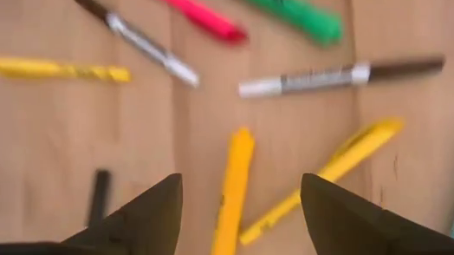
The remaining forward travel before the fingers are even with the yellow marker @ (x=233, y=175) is 3 in.
